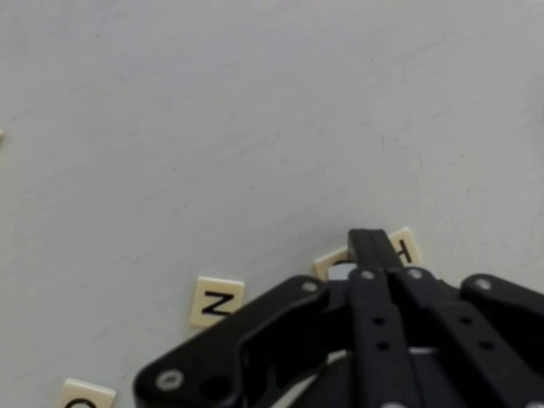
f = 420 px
the spot at pixel (x=399, y=68) observed depth:
18.2cm
camera-to-spot at pixel (x=356, y=247) distance:
15.0cm
the spot at pixel (x=243, y=304) z-depth:
17.1cm
